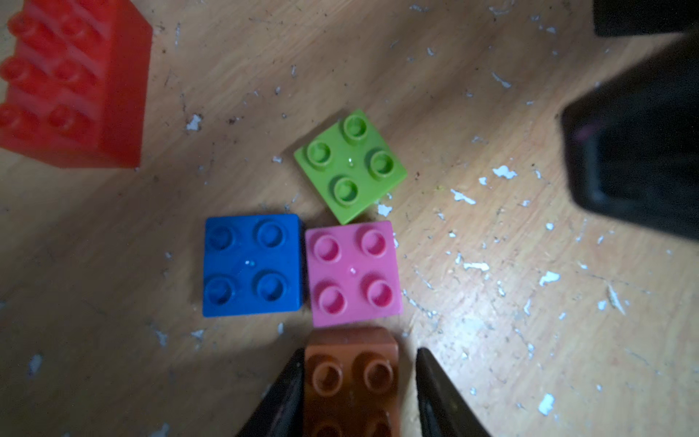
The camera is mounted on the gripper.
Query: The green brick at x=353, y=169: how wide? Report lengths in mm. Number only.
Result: 29
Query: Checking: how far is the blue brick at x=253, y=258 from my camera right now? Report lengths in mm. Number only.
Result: 78
